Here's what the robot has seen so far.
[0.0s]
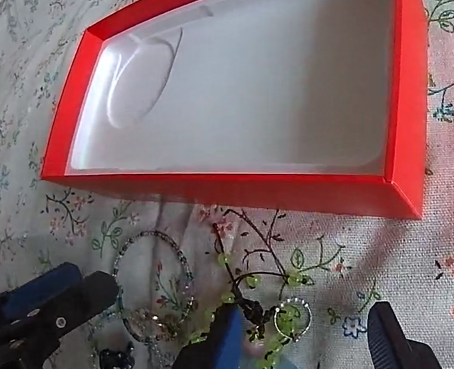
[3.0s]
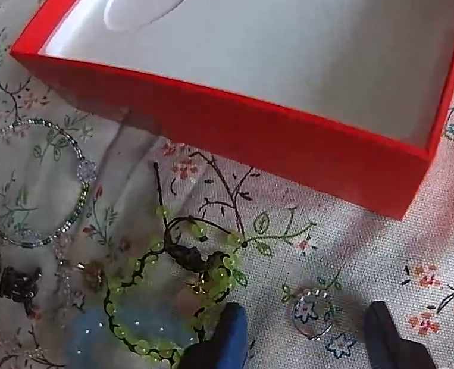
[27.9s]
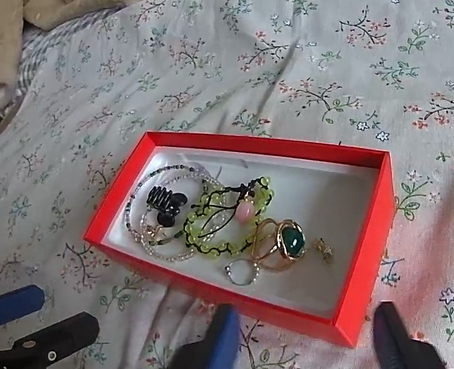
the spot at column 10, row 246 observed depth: 14.1 inches
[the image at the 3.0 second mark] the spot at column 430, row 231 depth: 4.6 inches
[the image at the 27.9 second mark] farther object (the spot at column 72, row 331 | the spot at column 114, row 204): the spot at column 114, row 204
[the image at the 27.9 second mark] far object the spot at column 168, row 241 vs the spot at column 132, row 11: the spot at column 132, row 11
